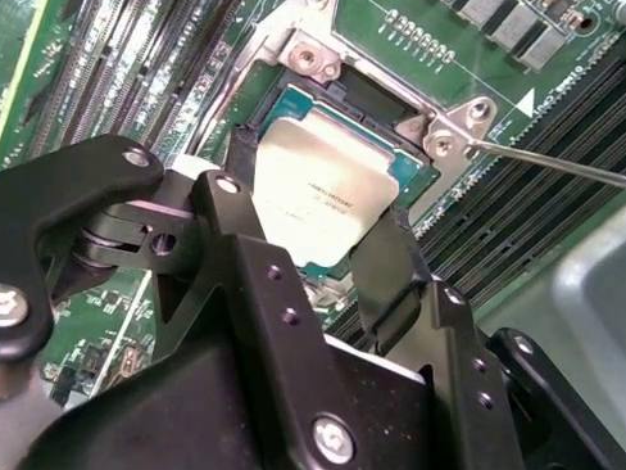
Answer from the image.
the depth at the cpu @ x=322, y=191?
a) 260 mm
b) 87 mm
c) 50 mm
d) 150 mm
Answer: d)
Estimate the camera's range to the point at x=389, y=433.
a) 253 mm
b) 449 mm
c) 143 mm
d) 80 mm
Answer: d)
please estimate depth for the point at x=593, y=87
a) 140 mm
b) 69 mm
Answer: a)
